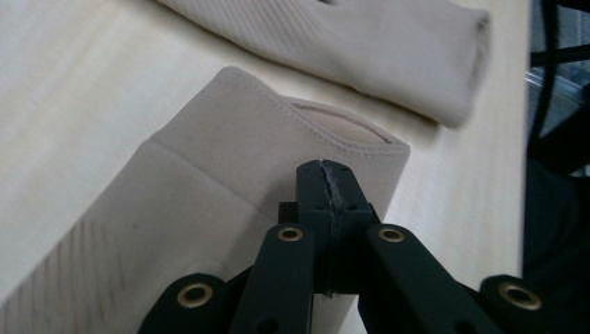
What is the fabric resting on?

A pale wood-grain surface

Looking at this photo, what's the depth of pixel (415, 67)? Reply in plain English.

About 151 mm from the camera.

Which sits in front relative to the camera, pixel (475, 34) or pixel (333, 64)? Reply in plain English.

Pixel (333, 64) is closest.

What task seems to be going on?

Handling soft beige fabric items

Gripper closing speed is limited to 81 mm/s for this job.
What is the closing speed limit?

The closing speed limit is 81 mm/s.

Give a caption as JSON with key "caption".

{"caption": "A black gripper over beige fabric pieces on a pale wooden surface"}

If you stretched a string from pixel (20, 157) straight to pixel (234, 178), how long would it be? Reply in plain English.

Roughly 76 mm in a straight line.

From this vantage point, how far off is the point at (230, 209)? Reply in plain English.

The point at (230, 209) sits about 95 mm away.

